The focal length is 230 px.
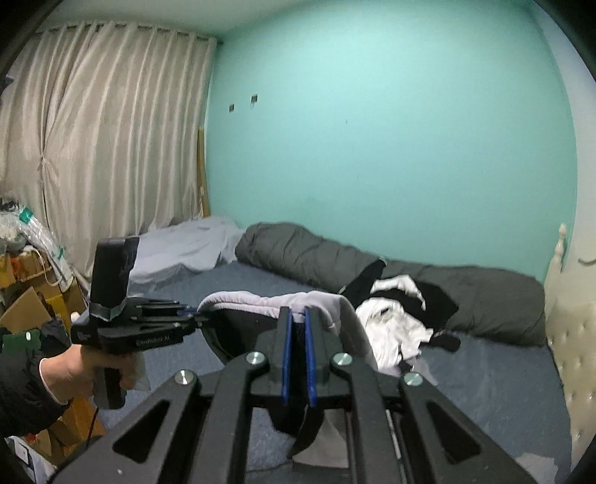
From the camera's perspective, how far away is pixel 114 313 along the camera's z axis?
0.508ft

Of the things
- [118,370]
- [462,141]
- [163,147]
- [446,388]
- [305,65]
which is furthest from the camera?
[163,147]

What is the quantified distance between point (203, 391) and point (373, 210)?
4.367ft

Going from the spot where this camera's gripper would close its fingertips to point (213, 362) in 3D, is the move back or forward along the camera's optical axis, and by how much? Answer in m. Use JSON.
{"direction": "forward", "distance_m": 0.554}

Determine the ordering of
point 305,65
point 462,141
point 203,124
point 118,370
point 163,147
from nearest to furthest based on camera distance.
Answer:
point 118,370 → point 462,141 → point 305,65 → point 163,147 → point 203,124

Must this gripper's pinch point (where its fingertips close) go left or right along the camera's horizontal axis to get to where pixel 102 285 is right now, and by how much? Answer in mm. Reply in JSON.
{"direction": "left", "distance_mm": 167}

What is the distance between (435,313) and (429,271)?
0.229 metres

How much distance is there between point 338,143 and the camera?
4.209 ft

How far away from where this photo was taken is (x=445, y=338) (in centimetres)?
77.2

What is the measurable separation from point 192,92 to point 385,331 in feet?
8.016

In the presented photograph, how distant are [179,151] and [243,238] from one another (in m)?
1.219

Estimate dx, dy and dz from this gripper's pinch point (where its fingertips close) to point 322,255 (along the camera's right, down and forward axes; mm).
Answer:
(133, -27, 1099)

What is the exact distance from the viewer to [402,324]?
79.7 cm

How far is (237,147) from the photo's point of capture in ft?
5.803

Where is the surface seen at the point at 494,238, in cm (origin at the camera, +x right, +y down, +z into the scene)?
(104.5, -8.4, 87.7)

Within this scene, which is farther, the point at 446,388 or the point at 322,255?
the point at 322,255

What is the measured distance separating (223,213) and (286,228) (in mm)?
925

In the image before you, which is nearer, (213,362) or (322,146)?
(213,362)

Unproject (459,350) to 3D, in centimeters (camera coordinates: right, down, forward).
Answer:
(67.1, 39.7, 71.6)

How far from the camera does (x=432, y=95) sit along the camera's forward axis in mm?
870

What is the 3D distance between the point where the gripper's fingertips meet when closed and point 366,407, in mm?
79

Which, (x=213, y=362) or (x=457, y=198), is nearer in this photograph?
(x=213, y=362)

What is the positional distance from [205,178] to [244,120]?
724 millimetres

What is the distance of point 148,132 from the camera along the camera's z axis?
1444 millimetres

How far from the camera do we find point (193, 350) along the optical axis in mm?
718

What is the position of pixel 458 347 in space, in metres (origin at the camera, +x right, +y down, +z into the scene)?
(0.666, 0.383, 0.720)

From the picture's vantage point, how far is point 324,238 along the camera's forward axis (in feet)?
4.664
